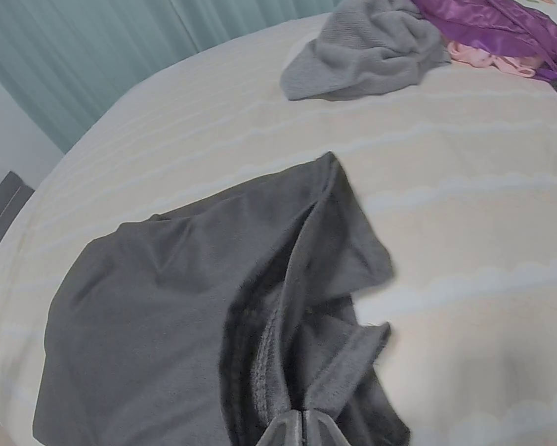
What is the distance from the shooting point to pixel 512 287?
108 mm

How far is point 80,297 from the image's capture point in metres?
0.190

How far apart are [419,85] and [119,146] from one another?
56.3cm

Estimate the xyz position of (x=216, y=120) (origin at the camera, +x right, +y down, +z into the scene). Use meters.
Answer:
(-0.091, -0.154, 0.380)

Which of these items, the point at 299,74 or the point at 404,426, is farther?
the point at 299,74

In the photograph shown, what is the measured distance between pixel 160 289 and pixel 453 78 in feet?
1.324

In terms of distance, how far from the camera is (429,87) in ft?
0.896

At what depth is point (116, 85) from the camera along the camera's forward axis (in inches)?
62.52

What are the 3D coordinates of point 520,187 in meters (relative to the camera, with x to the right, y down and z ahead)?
(0.177, -0.037, 0.147)

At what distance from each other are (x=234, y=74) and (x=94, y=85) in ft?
5.710

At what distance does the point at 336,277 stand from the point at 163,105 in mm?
649

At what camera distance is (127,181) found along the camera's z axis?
1.202ft

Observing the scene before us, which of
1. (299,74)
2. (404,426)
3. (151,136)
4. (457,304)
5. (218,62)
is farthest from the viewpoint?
(218,62)

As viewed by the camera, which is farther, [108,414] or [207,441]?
[108,414]

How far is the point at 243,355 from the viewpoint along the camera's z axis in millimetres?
115

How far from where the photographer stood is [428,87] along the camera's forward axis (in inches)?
10.80

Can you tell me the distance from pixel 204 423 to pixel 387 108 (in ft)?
1.029

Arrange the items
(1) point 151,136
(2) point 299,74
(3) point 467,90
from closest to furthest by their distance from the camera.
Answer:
(3) point 467,90
(2) point 299,74
(1) point 151,136

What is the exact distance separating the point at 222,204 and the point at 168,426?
0.152m

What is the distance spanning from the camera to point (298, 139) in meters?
0.266

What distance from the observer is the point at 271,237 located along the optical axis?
6.30 inches

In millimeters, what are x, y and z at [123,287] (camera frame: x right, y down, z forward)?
(-123, 45, 181)
